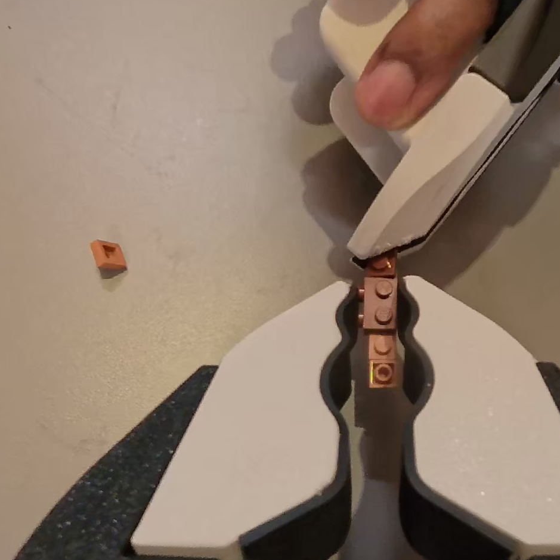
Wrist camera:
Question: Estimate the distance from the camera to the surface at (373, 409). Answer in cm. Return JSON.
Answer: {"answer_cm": 15.3}

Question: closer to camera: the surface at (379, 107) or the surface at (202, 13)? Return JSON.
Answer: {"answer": "surface at (379, 107)"}

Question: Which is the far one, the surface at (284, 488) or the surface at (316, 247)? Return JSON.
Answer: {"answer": "surface at (316, 247)"}

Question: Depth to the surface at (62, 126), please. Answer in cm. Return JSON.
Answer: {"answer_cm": 18.7}

